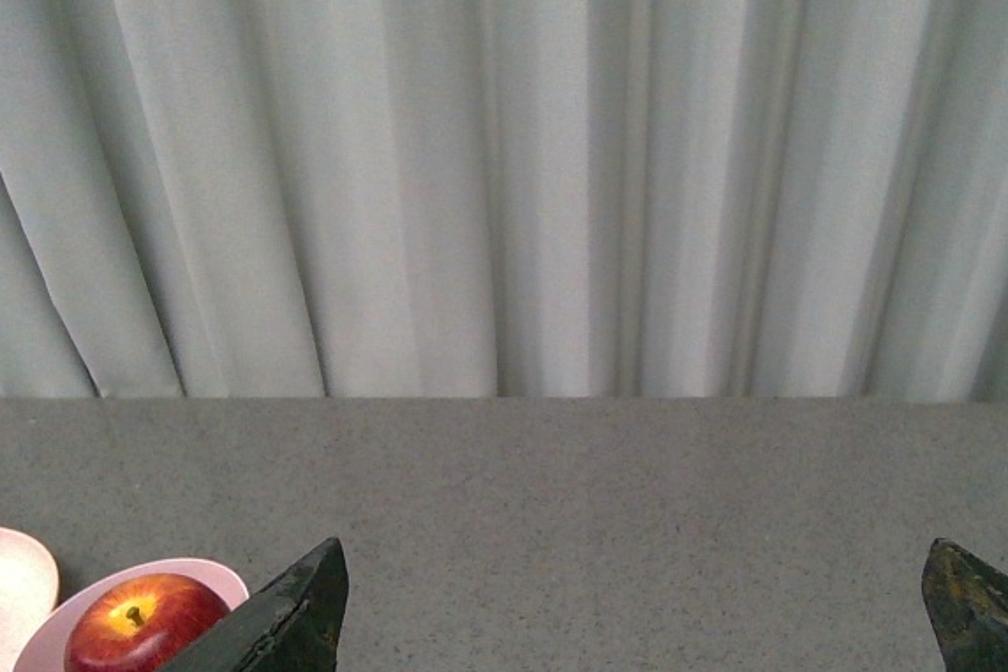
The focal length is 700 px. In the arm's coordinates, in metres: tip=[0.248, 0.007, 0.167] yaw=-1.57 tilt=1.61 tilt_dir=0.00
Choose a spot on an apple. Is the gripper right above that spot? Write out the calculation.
Apple: at (140, 634)
Spot straight below the gripper: below the picture
Error right in the picture ≈ -0.227 m
Error up in the picture ≈ 0.176 m
Picture right, in the arm's axes = (cos(yaw), sin(yaw)) = (cos(-1.57), sin(-1.57)) = (0.001, -1.000)
Picture up, in the arm's axes = (-sin(yaw), cos(yaw)) = (1.000, 0.001)
Move = error right × picture right + error up × picture up = -0.227 × (0.001, -1.000) + 0.176 × (1.000, 0.001) = (0.176, 0.227) m
Goal = tip + move = (0.248, 0.007) + (0.176, 0.227) = (0.424, 0.234) m
Length of the move = √(0.176² + 0.227²) = 0.287 m
Lined up (within 0.02 m)? 0.287 ≥ 0.02, so no
